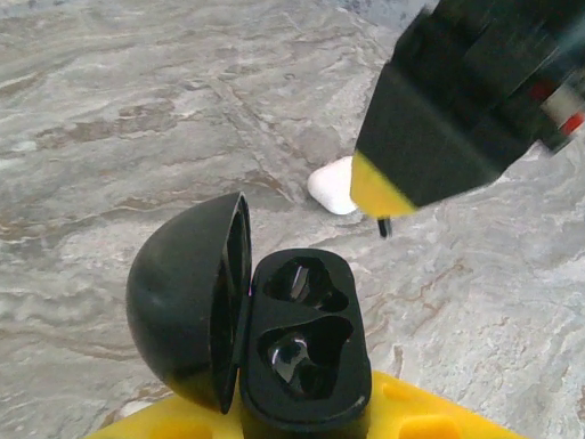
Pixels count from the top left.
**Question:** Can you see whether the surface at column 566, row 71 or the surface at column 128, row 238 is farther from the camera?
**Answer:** The surface at column 128, row 238

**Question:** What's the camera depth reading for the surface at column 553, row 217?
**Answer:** 39.7 centimeters

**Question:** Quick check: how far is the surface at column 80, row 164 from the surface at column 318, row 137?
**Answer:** 20.4 centimeters

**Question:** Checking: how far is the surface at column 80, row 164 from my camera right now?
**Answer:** 34.0 centimeters

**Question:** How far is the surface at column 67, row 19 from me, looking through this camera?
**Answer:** 49.4 centimeters

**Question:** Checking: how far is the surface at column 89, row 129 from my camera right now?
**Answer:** 37.1 centimeters

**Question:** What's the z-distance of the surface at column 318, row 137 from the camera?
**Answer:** 41.8 centimeters

